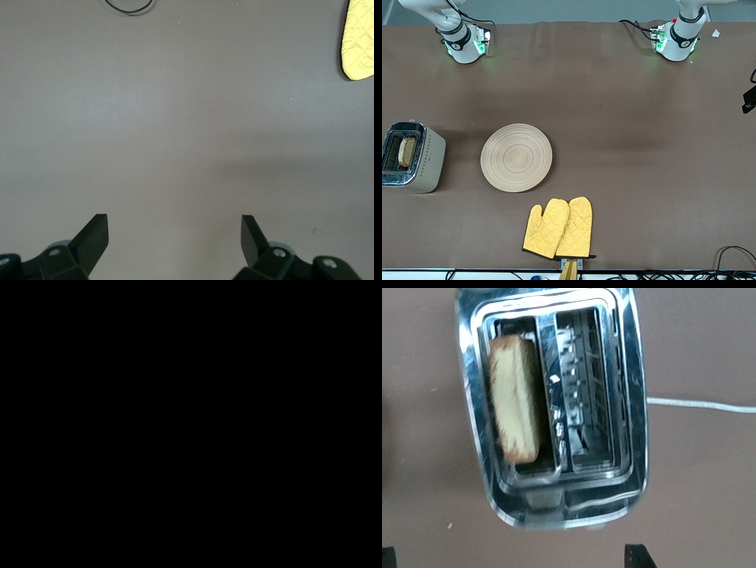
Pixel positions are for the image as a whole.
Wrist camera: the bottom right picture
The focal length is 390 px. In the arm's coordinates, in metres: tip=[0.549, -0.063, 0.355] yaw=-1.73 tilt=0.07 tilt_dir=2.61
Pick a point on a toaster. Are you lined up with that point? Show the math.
Toaster: pixel (552, 292)
Going straight down, the gripper lands at: (526, 454)
Offset right in the picture ≈ 0.021 m
Offset up in the picture ≈ 0.126 m
Picture right, in the arm's axes = (cos(yaw), sin(yaw)) = (cos(-1.73), sin(-1.73)) = (-0.159, -0.987)
Picture up, in the arm's axes = (-sin(yaw), cos(yaw)) = (0.987, -0.159)
Move = offset right × picture right + offset up × picture up = 0.021 × (-0.159, -0.987) + 0.126 × (0.987, -0.159) = (0.121, -0.041) m
Goal = tip + move = (0.549, -0.063) + (0.121, -0.041) = (0.670, -0.104) m
Distance to move = √(0.121² + (-0.041)²) = 0.128 m
Lined up (within 0.02 m)? 0.128 ≥ 0.02, so no
